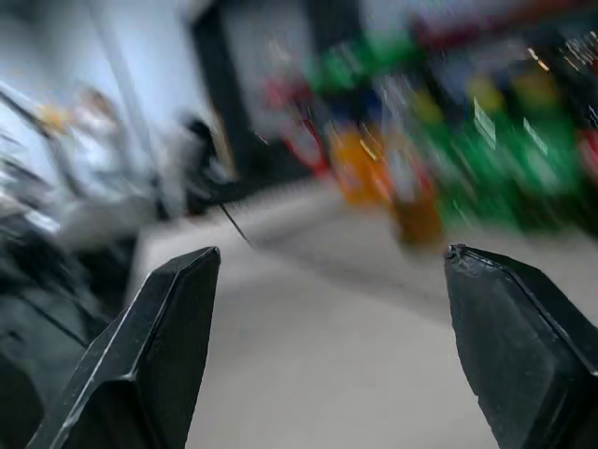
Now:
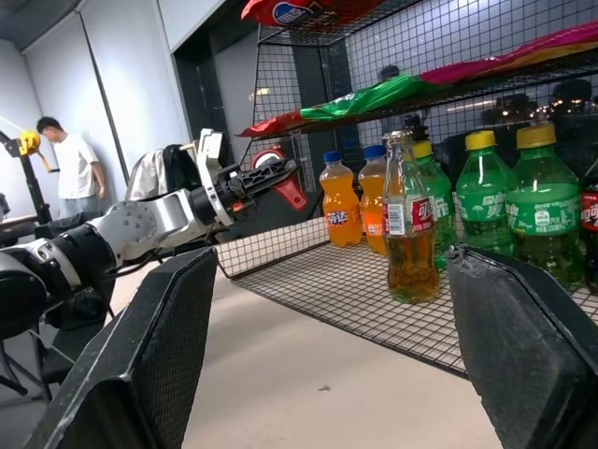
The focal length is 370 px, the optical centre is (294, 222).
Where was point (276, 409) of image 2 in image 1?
[293, 349]
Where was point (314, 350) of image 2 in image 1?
[329, 300]
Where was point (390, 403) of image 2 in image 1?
[393, 341]
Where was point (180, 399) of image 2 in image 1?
on the gripper
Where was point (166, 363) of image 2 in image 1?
on the gripper
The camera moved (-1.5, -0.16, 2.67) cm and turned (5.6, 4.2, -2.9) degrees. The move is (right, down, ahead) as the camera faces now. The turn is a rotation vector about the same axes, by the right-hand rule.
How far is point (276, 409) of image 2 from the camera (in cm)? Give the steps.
Same point in image 1: (293, 349)
Lens distortion: small
Without the rotation = (293, 349) rotated by (-5.6, -4.2, 2.9) degrees = (258, 391)
Disparity in x = 258 − 276 = -18 px
Pixels from centre = 258 − 294 = -36 px
Depth = (focal length × move right − pixels from centre × move ahead) ÷ disparity = (370 × (-1.5) − (-36) × 2.67) ÷ (-18) = (-555 − (-96.12)) ÷ (-18) = -458.88 ÷ (-18) = 25.5 cm
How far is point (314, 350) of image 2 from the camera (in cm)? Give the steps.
Same point in image 1: (329, 300)
Lens distortion: small
Without the rotation = (329, 300) rotated by (-5.6, -4.2, 2.9) degrees = (297, 339)
Disparity in x = 297 − 314 = -17 px
Pixels from centre = 297 − 294 = 3 px
Depth = (focal length × move right − pixels from centre × move ahead) ÷ disparity = (370 × (-1.5) − 3 × 2.67) ÷ (-17) = (-555 − 8.01) ÷ (-17) = -563.01 ÷ (-17) = 33.1 cm
